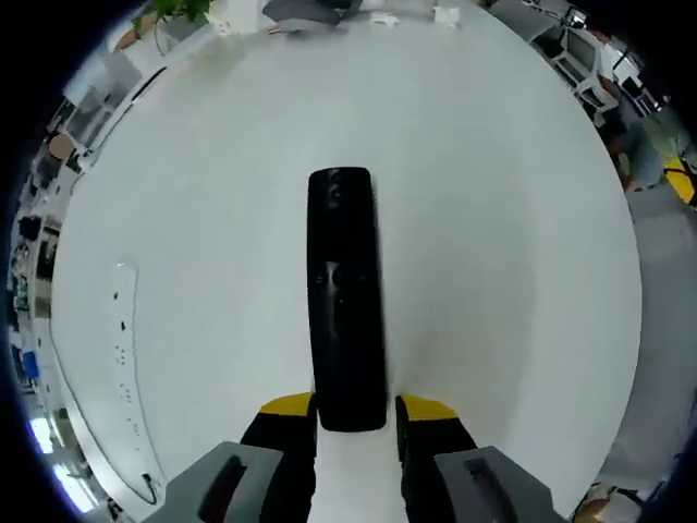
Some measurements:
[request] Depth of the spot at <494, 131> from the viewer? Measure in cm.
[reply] ~14.2 centimetres
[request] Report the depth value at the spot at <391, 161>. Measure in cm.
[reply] ~13.8 centimetres
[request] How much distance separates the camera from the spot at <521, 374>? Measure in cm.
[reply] ~12.0 centimetres
